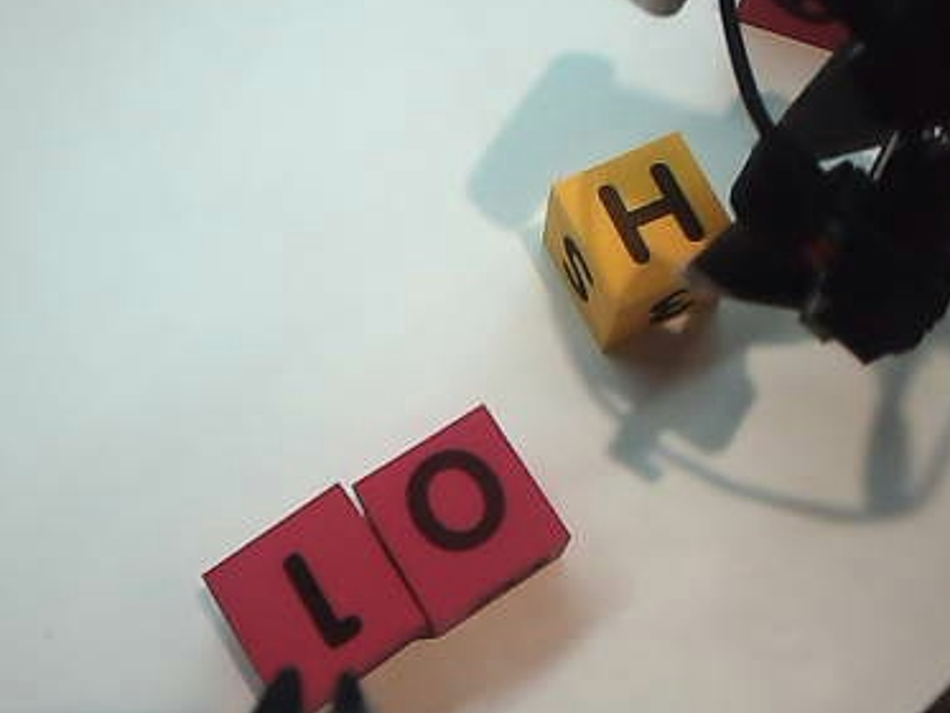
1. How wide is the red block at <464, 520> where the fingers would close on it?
50 millimeters.
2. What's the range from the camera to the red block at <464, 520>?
365 millimeters.
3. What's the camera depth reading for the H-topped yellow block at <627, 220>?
396 millimeters.
